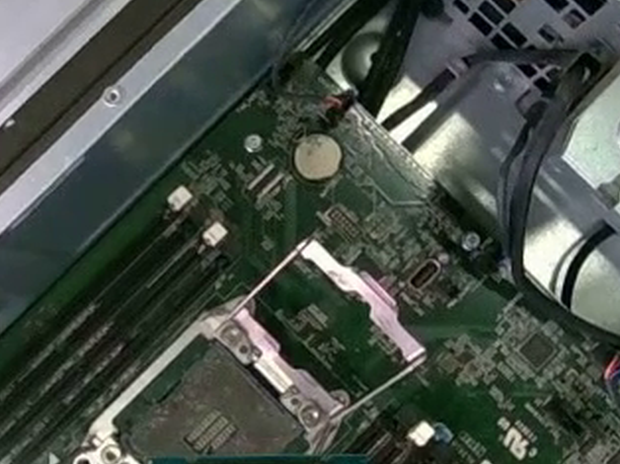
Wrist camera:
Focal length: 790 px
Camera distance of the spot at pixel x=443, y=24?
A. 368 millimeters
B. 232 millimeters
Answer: A
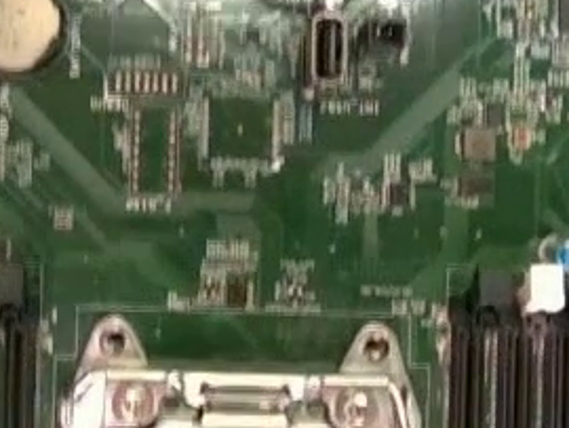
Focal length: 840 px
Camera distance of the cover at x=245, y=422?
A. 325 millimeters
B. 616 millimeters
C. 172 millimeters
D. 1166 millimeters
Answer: C
